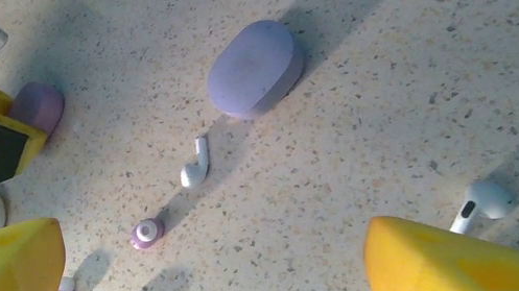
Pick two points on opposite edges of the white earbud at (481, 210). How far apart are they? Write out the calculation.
Actual span ≈ 1.6 cm
Opposite edges: (464, 203), (500, 218)
Apparent span = √((500 - 464)² + (218 - 203)²) = 39 px
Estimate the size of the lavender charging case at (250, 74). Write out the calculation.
Actual span ≈ 5.7 cm
Opposite edges: (217, 108), (291, 34)
Apparent span = √((291 - 217)² + (108 - 34)²) = 105 px
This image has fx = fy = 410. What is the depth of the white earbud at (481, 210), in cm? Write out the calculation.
Distance from the camera = focal length · actual span / apparent span = 410 · 1.6 / 39 = 16.8 cm
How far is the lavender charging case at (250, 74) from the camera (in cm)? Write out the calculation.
Distance from the camera = focal length · actual span / apparent span = 410 · 5.7 / 105 = 22.3 cm
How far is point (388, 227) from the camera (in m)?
0.082
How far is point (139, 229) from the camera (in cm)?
24.8
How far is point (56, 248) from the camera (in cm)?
9.1
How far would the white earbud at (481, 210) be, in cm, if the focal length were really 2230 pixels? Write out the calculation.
Distance from the camera = focal length · actual span / apparent span = 2230 · 1.6 / 39 = 91.5 cm
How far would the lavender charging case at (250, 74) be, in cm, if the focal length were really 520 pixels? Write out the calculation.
Distance from the camera = focal length · actual span / apparent span = 520 · 5.7 / 105 = 28.2 cm
